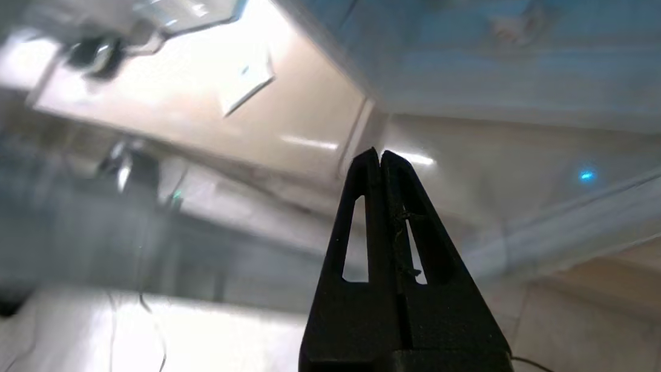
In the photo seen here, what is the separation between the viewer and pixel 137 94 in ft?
3.805

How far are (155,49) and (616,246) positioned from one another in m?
1.245

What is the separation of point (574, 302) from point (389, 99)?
92.5 centimetres

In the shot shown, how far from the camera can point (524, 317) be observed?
1.136 meters

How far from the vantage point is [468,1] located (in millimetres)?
462

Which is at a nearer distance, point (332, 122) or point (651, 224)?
point (651, 224)

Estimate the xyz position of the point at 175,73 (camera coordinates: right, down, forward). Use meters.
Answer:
(-0.415, -0.302, 1.068)

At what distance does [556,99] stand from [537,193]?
9.5cm

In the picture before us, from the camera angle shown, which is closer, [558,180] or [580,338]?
[558,180]

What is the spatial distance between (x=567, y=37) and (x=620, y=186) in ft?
0.500

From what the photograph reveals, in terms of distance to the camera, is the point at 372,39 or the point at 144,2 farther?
the point at 144,2

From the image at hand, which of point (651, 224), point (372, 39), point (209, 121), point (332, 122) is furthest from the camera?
point (209, 121)

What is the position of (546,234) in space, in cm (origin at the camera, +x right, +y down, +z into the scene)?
(21.2, 4.7, 37.8)

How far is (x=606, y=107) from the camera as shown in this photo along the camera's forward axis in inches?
13.22

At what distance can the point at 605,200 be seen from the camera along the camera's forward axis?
353mm

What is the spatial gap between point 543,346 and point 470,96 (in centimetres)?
97.6

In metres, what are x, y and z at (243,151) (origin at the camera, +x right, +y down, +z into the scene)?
(-0.162, -0.065, 0.743)

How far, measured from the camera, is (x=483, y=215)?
42.2 cm

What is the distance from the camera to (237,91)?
0.832 metres

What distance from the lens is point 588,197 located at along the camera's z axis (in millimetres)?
363

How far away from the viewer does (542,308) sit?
110.2 centimetres

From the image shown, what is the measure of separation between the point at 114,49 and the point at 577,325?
1.660 meters

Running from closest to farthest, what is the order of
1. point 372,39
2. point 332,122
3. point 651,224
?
1. point 651,224
2. point 372,39
3. point 332,122
